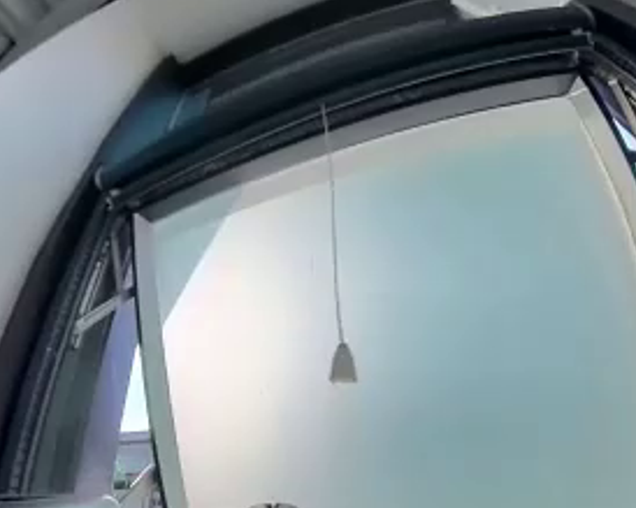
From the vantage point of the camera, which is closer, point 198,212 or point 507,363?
point 507,363

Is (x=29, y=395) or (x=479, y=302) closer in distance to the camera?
(x=29, y=395)

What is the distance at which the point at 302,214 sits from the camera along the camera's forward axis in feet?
1.843

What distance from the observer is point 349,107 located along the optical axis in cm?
51.6

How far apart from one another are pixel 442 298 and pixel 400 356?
9.7 centimetres

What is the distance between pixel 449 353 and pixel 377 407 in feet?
0.392

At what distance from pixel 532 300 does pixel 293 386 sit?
350 millimetres

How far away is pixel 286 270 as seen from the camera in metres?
0.537

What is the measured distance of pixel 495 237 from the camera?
477 mm

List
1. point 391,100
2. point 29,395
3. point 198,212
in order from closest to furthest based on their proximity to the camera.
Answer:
point 29,395, point 391,100, point 198,212

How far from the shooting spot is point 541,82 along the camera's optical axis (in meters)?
0.498

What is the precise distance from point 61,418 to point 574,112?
86.3 centimetres

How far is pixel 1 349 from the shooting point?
34.5 cm

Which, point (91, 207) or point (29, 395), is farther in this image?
point (91, 207)

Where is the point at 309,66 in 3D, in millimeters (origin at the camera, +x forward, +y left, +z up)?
(516, 8, 281)

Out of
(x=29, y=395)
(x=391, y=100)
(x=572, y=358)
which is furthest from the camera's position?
(x=391, y=100)

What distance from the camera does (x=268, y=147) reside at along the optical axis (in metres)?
0.550

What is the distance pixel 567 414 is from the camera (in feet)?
1.242

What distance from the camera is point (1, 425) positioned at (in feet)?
0.923

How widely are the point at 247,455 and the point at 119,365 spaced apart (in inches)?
10.25

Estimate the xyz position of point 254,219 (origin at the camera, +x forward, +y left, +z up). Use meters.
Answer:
(0.582, 0.104, 0.059)

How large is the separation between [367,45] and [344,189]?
21.7cm

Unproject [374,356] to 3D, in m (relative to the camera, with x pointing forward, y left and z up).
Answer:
(0.463, -0.079, -0.137)
